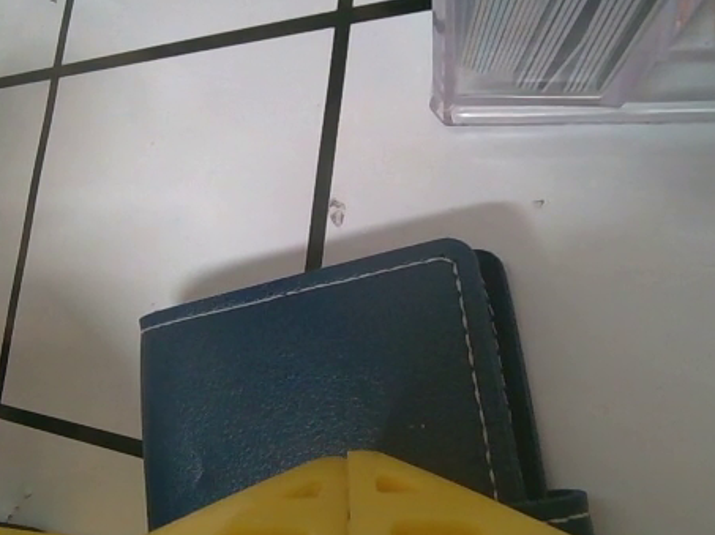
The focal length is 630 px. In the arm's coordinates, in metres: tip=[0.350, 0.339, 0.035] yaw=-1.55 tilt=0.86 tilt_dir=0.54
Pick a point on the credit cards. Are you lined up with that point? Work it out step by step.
Credit cards: at (575, 16)
Spot straight below the gripper: (410, 477)
Error right in the image: about 0.041 m
Error up in the image: about 0.060 m
Image right, in the arm's axes = (cos(yaw), sin(yaw)) = (cos(-1.55), sin(-1.55)) = (0.021, -1.000)
Image up, in the arm's axes = (-sin(yaw), cos(yaw)) = (1.000, 0.021)
Move = error right * image right + error up * image up = 0.041 * (0.021, -1.000) + 0.060 * (1.000, 0.021) = (0.061, -0.040) m
Goal = tip + move = (0.350, 0.339) + (0.061, -0.040) = (0.411, 0.299) m
Distance to move = sqrt(0.061^2 + (-0.040)^2) = 0.073 m
Lined up (within 0.02 m)? 0.073 >= 0.02, so no
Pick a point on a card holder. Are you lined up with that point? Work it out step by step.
Card holder: at (321, 365)
Spot straight below the gripper: (410, 477)
Error right in the image: about -0.009 m
Error up in the image: about 0.019 m
Image right, in the arm's axes = (cos(yaw), sin(yaw)) = (cos(-1.55), sin(-1.55)) = (0.021, -1.000)
Image up, in the arm's axes = (-sin(yaw), cos(yaw)) = (1.000, 0.021)
Move = error right * image right + error up * image up = -0.009 * (0.021, -1.000) + 0.019 * (1.000, 0.021) = (0.019, 0.009) m
Goal = tip + move = (0.350, 0.339) + (0.019, 0.009) = (0.369, 0.348) m
Distance to move = sqrt(0.019^2 + 0.009^2) = 0.021 m
Lined up (within 0.02 m)? 0.021 >= 0.02, so no
